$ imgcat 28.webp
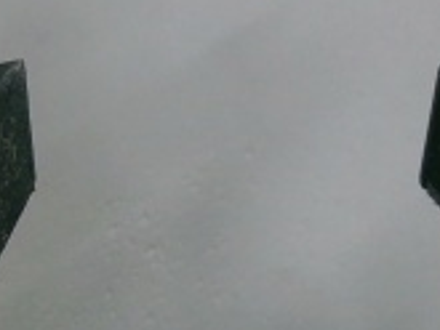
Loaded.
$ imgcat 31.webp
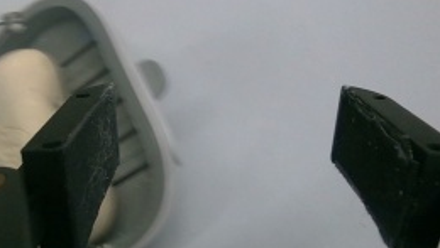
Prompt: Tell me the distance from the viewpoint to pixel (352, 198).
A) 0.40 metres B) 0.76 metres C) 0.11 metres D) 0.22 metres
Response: D

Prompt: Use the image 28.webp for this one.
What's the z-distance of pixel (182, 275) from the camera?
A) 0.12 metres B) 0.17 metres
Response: B

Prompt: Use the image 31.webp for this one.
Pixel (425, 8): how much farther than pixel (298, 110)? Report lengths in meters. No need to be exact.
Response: 0.03 metres.

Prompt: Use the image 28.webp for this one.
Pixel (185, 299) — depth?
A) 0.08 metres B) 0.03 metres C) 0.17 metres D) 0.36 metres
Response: C

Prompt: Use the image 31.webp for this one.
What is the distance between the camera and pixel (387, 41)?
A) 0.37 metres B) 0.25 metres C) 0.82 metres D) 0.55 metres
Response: B

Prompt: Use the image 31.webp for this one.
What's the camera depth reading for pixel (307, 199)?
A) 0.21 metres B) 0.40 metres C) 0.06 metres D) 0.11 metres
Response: A

